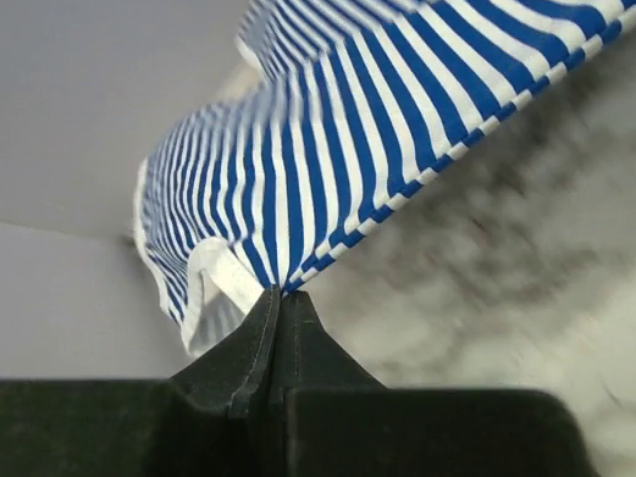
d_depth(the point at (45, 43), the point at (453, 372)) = 6.9 cm.
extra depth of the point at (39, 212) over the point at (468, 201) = 18.3 cm.
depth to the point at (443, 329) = 39.6 cm.
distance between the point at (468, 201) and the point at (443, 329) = 10.9 cm.
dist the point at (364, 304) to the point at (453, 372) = 9.9 cm.
